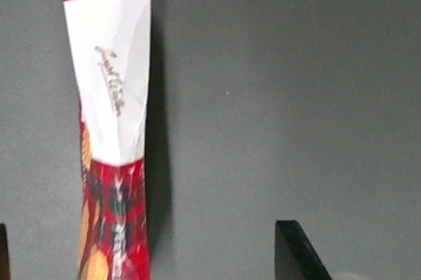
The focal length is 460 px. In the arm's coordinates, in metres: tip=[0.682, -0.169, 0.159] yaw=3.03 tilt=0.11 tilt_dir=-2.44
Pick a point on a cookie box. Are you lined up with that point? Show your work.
Cookie box: at (109, 179)
Going straight down, the gripper lands at: (136, 190)
Gap right in the image: about -0.012 m
Gap up in the image: about 0.006 m
Image right, in the arm's axes = (cos(yaw), sin(yaw)) = (cos(3.03), sin(3.03)) = (-0.994, 0.111)
Image up, in the arm's axes = (-sin(yaw), cos(yaw)) = (-0.111, -0.994)
Move = gap right * image right + gap up * image up = -0.012 * (-0.994, 0.111) + 0.006 * (-0.111, -0.994) = (0.011, -0.007) m
Goal = tip + move = (0.682, -0.169) + (0.011, -0.007) = (0.693, -0.176) m
Length of the move = sqrt(0.011^2 + (-0.007)^2) = 0.013 m
Lined up (within 0.02 m)? 0.013 < 0.02, so yes
